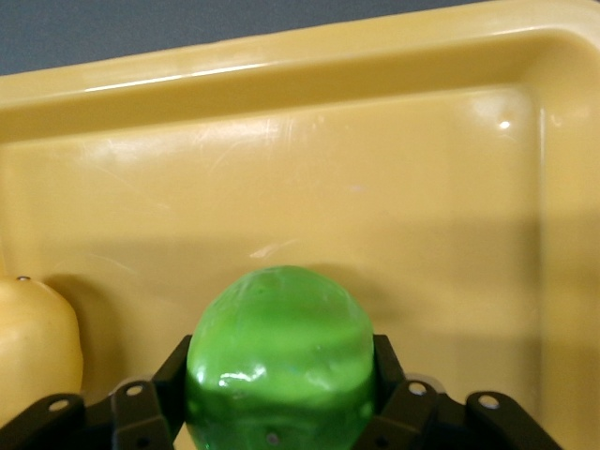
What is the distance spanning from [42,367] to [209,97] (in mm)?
142

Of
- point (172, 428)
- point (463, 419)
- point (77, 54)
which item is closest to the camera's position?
point (463, 419)

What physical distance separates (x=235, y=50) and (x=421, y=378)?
0.137m

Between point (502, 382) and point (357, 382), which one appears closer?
point (357, 382)

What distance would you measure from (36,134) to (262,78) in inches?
5.07

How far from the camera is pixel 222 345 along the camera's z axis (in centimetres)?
12.1

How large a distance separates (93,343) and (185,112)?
0.140 m

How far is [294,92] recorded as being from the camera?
0.519 feet

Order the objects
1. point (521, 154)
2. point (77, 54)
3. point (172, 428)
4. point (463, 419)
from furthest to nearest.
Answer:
point (77, 54)
point (521, 154)
point (172, 428)
point (463, 419)

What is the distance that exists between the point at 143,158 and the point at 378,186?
4.65 inches

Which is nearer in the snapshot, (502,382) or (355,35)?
(355,35)

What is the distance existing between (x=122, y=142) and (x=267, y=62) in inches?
3.64

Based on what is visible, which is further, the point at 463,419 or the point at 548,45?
the point at 548,45

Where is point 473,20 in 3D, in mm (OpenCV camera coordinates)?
(61, -74, 128)

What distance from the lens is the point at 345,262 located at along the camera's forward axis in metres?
0.177

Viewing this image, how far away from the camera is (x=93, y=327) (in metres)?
0.203

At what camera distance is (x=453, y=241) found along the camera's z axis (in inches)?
6.60

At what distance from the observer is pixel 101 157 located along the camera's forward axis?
0.187 metres

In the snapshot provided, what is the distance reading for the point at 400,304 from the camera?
17.6 cm

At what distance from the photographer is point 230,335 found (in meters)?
0.123

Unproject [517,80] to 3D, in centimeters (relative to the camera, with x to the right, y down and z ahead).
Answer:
(9.0, -6.1, 15.0)

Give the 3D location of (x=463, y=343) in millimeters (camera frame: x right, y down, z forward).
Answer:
(77, 56, 173)

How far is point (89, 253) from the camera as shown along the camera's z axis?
0.196 meters
